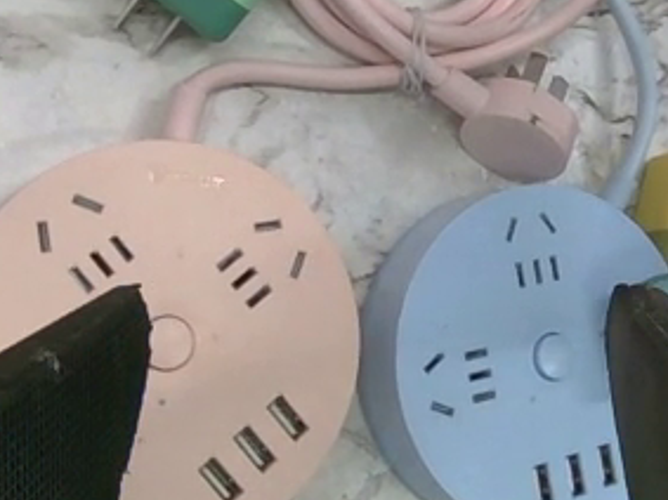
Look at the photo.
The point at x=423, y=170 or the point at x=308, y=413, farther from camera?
The point at x=423, y=170.
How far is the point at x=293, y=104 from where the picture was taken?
321 millimetres.
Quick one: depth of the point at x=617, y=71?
367 millimetres.
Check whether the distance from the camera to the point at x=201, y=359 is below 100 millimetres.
No.
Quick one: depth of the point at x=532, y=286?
313 millimetres.
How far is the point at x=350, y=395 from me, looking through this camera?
289 millimetres.
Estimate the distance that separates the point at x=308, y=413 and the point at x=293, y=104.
97 millimetres.
